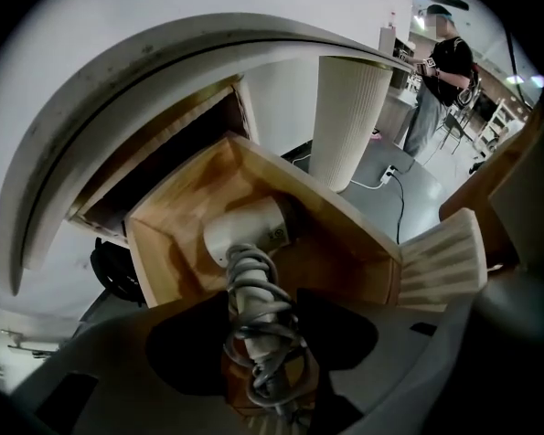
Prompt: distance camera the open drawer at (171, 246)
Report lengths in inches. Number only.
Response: 8.1

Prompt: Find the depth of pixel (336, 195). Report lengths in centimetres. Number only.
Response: 13.2

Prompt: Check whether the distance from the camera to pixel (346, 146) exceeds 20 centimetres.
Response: Yes

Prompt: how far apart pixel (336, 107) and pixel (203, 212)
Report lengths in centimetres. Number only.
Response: 58.7

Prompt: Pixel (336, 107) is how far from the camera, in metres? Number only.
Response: 0.426

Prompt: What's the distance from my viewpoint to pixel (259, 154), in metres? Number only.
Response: 0.167

